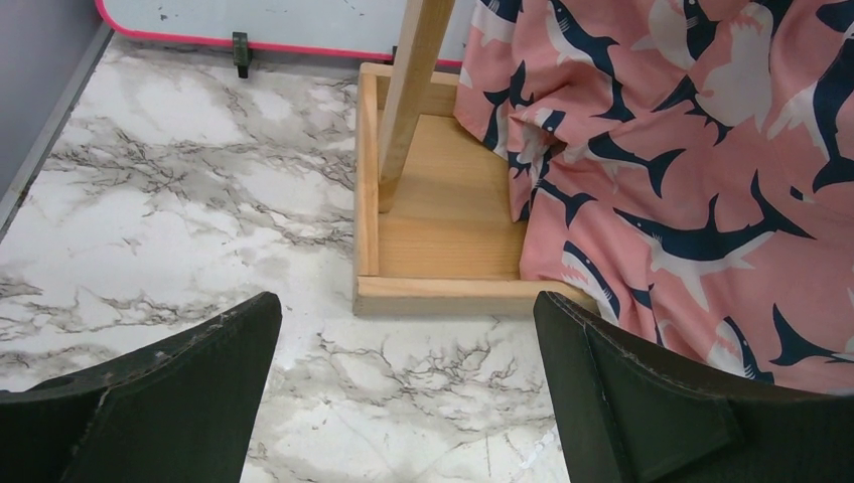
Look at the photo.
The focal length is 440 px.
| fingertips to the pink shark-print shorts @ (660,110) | 13.1 inches. |
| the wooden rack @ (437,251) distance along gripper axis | 7.0 inches. |
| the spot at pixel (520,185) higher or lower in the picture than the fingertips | Higher. |
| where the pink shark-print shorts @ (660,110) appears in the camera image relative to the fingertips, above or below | Above. |
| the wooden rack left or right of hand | Right. |
